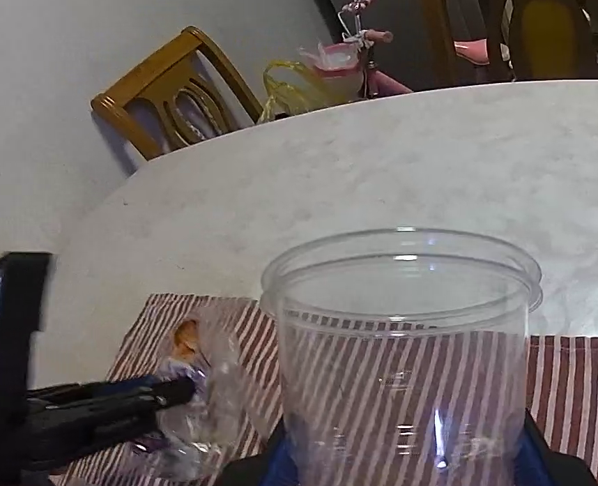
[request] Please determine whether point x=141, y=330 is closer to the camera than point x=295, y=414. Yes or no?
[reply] No.
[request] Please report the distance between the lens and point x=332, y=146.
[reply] 496 mm.
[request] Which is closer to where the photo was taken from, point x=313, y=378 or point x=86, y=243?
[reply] Point x=313, y=378.
